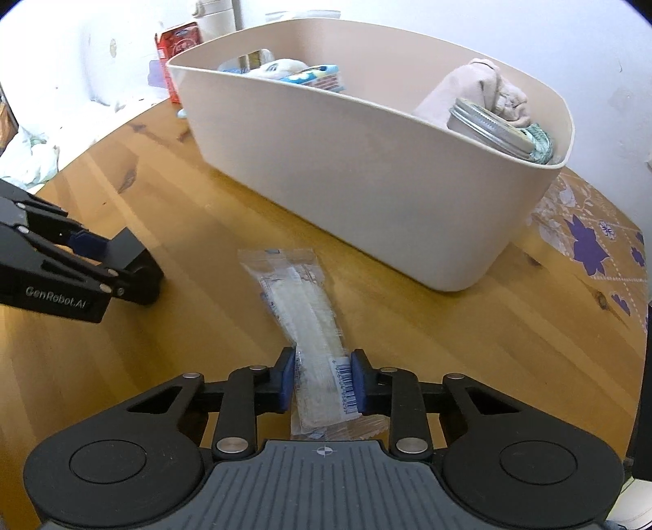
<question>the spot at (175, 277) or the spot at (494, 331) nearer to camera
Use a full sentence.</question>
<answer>Of the spot at (175, 277) and the spot at (494, 331), the lower depth value goes to the spot at (494, 331).</answer>
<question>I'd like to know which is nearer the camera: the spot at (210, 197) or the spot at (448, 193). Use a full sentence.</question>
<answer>Looking at the spot at (210, 197) and the spot at (448, 193), the camera sits closer to the spot at (448, 193).</answer>
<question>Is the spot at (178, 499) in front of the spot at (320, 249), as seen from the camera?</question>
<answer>yes</answer>
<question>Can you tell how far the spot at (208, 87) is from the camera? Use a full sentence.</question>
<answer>Measured from the camera, the spot at (208, 87) is 17.7 centimetres away.</answer>
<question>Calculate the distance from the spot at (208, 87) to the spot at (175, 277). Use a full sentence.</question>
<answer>Measured in 3D, the distance from the spot at (208, 87) to the spot at (175, 277) is 14.9 centimetres.</answer>
